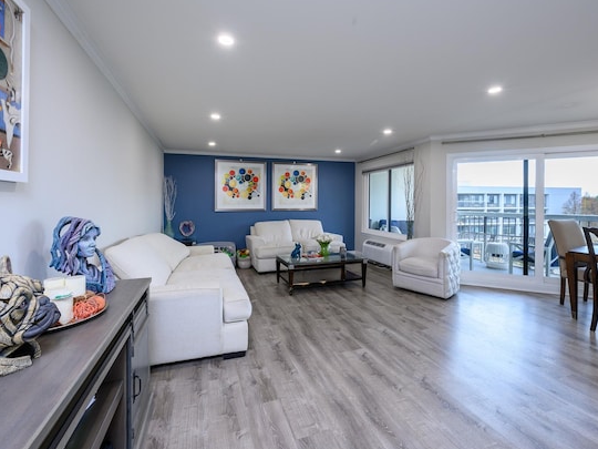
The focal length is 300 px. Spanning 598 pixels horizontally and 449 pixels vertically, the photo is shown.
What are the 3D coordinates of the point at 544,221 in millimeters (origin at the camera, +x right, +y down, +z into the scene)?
(3614, -47, 4288)

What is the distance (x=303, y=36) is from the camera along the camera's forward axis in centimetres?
200

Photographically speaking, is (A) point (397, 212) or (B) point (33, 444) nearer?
(B) point (33, 444)

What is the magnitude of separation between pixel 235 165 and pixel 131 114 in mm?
3027

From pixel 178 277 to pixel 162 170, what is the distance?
136 inches

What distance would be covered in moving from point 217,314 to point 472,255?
4.29 metres

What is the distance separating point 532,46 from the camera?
2.08 meters

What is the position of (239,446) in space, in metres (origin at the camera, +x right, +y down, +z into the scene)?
(-0.31, 1.17, 1.59)

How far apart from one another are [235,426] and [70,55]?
8.15 feet

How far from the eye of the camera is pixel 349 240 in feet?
24.5

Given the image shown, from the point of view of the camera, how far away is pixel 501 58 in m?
2.25

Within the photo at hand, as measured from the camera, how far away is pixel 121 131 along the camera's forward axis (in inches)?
120

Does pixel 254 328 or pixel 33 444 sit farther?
pixel 254 328

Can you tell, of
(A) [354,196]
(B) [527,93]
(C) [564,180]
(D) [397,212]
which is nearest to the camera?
(B) [527,93]

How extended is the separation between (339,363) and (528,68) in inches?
113

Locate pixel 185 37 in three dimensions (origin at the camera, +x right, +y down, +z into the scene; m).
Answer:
(-0.76, -1.26, 2.03)

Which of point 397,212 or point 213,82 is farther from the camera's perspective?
point 397,212

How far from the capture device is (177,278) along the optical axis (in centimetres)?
314

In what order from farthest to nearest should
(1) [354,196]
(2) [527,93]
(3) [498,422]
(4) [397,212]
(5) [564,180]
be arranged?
(1) [354,196]
(4) [397,212]
(5) [564,180]
(2) [527,93]
(3) [498,422]

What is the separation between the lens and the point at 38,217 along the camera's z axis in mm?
1576

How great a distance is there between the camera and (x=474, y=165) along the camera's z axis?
475 centimetres

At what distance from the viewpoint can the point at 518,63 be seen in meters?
2.34

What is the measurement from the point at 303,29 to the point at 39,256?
2.01m
